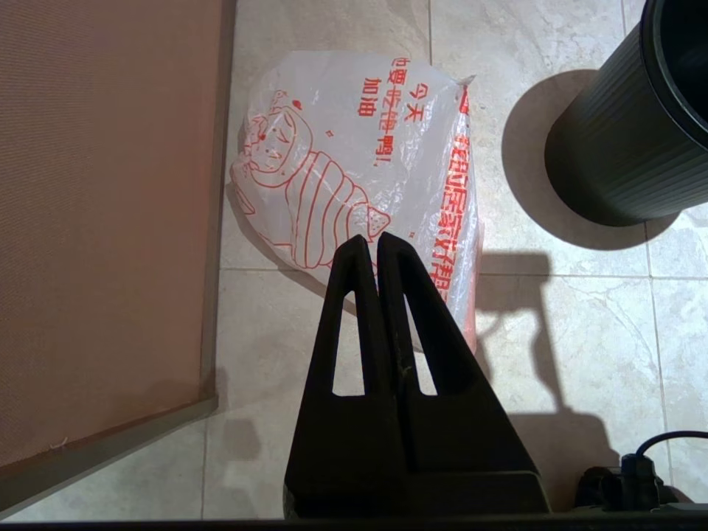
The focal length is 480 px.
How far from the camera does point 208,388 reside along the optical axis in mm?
612

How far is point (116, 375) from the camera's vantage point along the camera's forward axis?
37.8 centimetres

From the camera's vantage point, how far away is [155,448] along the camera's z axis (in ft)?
2.04

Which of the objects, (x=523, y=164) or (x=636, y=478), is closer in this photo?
(x=636, y=478)

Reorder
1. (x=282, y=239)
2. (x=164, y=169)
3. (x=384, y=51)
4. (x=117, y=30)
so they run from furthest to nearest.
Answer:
(x=384, y=51) → (x=282, y=239) → (x=164, y=169) → (x=117, y=30)

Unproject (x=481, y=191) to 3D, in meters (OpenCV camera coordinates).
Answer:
(0.181, -0.108, 0.710)

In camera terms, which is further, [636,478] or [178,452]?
[178,452]

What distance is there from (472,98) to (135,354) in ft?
1.98

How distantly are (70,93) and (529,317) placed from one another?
0.60 metres

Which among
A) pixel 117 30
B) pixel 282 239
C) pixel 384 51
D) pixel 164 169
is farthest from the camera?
pixel 384 51

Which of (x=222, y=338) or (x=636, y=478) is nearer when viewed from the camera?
(x=636, y=478)

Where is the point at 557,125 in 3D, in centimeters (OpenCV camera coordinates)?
(28.8, -20.1, 70.5)

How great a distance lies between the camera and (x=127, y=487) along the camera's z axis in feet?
1.99

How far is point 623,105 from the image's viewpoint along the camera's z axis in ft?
1.65

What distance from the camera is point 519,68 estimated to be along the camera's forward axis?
0.77 metres

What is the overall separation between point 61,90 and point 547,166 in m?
0.64

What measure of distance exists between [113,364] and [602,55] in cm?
81.8

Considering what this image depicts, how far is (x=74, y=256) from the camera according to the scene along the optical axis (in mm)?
315

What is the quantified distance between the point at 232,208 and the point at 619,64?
1.628 ft

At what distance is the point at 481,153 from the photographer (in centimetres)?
72.4

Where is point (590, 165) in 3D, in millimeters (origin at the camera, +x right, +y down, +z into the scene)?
(288, -123, 609)

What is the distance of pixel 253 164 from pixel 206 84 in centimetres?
14.2

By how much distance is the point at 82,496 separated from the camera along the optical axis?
601 mm
